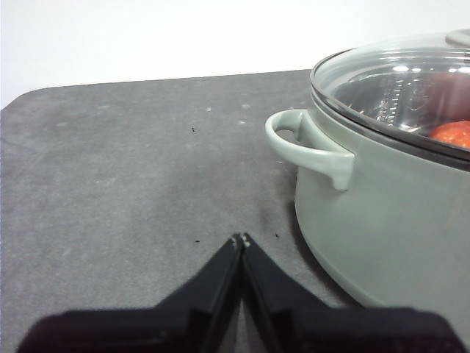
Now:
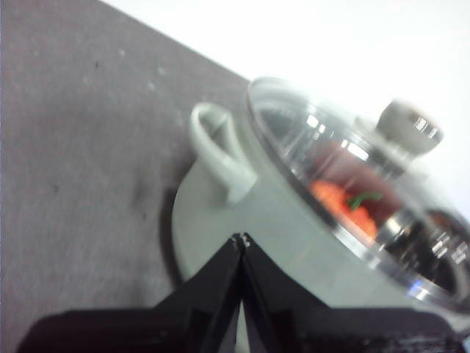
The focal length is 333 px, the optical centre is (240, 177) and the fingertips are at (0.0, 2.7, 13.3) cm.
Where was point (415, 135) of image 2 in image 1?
out of view
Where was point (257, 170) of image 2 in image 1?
[352, 148]
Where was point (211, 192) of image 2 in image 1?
[320, 187]
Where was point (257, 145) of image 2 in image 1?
[340, 125]
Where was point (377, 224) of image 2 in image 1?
out of view
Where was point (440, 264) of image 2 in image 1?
out of view
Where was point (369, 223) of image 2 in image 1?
out of view
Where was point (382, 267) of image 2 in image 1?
out of view
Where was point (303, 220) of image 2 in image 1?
[438, 172]
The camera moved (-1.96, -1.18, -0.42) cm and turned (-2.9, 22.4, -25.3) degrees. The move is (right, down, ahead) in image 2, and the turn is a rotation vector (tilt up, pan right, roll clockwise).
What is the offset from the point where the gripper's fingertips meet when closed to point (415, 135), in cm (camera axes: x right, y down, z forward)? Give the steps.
Same point in image 1: out of view, so can't triangulate
Depth ≈ 23.8 cm
Right of the camera = (x - centre x) * depth / focal length = (415 - 240) * 23.8 / 333 = 12.5 cm
Down from the camera = (y - centre y) * depth / focal length = (135 - 177) * 23.8 / 333 = -3.0 cm
Offset = (right, down, depth) - fingertips = (12.5, -3.0, 23.8) - (0.0, 2.7, 13.3) = (12.5, -5.7, 10.5) cm
Between the fingers? no
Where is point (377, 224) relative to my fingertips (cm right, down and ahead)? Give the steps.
Same point in image 1: out of view, so can't triangulate
Depth ≈ 33.4 cm
Right of the camera ≈ 13.6 cm
Down from the camera ≈ 4.8 cm
Offset = (right, down, depth) - fingertips = (13.6, 4.8, 33.4) - (0.0, 2.7, 13.3) = (13.6, 2.1, 20.1) cm
Between the fingers? no
